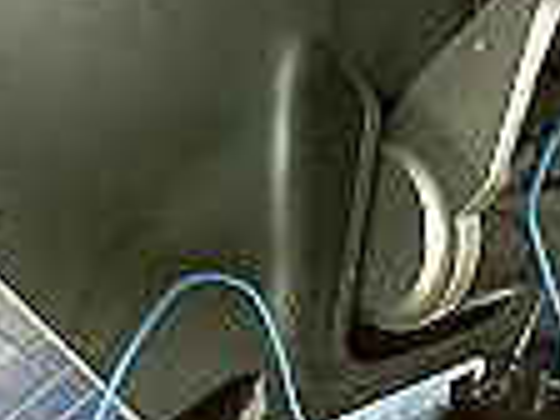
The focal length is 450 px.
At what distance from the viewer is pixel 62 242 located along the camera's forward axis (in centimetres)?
21.2

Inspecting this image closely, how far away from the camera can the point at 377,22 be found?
329mm

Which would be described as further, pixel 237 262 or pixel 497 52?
pixel 237 262

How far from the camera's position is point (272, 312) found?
0.912ft

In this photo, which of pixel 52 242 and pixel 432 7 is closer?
pixel 52 242

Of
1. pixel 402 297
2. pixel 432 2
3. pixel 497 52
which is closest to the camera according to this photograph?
pixel 497 52

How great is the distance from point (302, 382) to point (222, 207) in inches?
5.32

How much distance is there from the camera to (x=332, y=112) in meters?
0.25

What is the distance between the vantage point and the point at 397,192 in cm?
24.2

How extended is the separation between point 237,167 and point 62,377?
450 mm

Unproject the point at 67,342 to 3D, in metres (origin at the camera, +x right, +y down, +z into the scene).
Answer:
(-0.099, 0.062, 0.217)

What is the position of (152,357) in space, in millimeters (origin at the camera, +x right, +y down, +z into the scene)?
(-66, 77, 239)

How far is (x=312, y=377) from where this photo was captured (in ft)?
0.99

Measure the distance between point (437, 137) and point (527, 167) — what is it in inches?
1.80

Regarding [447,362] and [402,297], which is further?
[447,362]

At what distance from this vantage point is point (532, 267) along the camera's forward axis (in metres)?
0.26

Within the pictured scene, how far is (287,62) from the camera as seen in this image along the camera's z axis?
9.98 inches

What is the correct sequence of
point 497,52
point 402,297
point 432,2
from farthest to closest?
1. point 432,2
2. point 402,297
3. point 497,52

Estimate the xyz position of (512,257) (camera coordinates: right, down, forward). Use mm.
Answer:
(132, 27, 244)

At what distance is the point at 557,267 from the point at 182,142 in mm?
250

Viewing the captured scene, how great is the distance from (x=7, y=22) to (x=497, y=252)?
0.25 m

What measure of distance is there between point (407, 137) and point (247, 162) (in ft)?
0.29

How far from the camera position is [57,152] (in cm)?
20.6
